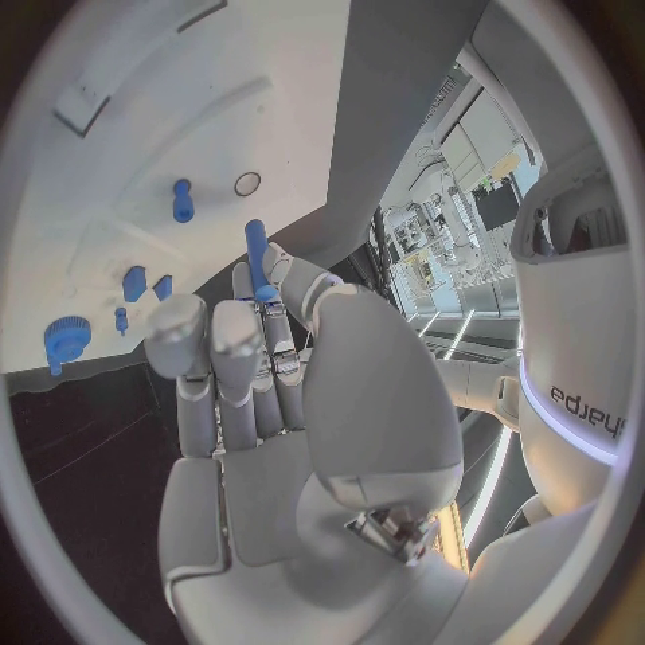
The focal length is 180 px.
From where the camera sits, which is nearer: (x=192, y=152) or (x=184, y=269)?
(x=192, y=152)

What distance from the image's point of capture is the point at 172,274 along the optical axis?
0.507 ft

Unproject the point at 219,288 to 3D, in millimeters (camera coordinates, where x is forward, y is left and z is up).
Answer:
(272, 159, 45)

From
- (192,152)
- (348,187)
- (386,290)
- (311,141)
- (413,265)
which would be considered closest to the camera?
(192,152)

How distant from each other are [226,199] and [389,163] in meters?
0.224

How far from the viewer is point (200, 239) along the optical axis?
146mm

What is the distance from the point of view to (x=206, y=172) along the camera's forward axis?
0.307ft

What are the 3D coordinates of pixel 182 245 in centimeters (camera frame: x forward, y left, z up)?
(13.4, 12.3, 5.6)

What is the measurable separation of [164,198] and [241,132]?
62 mm

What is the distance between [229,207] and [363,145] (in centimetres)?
15.0

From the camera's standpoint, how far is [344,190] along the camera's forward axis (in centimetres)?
22.8

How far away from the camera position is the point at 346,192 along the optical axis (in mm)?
237

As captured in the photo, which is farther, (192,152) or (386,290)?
(386,290)

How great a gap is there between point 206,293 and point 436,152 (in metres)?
2.838

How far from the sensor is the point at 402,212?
284.5 centimetres

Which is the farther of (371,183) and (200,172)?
(371,183)

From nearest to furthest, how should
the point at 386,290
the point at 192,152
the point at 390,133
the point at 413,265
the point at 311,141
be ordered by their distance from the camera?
the point at 192,152
the point at 311,141
the point at 390,133
the point at 386,290
the point at 413,265

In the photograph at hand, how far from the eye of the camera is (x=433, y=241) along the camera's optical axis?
2.708 metres

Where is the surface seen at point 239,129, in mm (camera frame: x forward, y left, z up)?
(83, 48, 96)

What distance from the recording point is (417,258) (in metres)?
2.905

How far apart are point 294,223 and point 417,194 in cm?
287.7

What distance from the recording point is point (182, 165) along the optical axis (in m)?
0.077

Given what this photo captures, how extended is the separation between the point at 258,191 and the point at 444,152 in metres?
2.681
